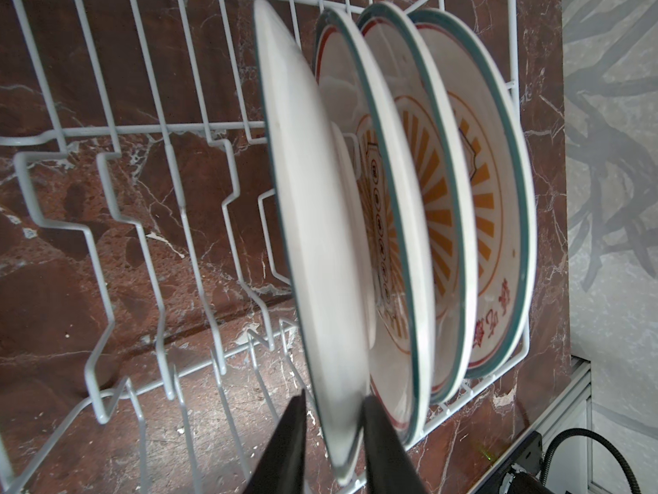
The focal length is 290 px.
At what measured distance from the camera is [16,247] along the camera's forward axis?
0.17 meters

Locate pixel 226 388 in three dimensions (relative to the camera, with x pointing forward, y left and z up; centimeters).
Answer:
(23.5, 8.2, -10.6)

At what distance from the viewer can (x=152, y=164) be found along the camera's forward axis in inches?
7.87

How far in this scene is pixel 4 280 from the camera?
0.559 feet

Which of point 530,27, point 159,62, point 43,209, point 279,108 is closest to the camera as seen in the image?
point 279,108

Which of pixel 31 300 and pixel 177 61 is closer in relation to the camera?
pixel 31 300

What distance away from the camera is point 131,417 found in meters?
0.21

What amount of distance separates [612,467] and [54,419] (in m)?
0.93

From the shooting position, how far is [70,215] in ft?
0.60

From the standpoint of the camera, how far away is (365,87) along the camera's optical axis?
3.13 inches

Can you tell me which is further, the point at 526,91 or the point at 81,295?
the point at 526,91

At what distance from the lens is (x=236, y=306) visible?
9.21 inches

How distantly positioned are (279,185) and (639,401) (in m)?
0.81

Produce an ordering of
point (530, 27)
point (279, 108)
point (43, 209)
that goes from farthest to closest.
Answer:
point (530, 27) > point (43, 209) > point (279, 108)

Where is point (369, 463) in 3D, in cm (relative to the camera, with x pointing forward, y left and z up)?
(6.8, -1.0, -4.8)

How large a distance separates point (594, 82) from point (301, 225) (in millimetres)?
671

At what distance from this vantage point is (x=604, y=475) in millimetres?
608

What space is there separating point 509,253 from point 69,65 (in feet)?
0.83

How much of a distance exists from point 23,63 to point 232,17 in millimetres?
128

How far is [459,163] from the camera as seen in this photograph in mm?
83

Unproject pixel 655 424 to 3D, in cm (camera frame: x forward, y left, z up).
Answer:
(52.3, -60.6, -30.8)

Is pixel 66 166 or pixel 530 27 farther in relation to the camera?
pixel 530 27

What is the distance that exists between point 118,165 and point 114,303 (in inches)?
3.34
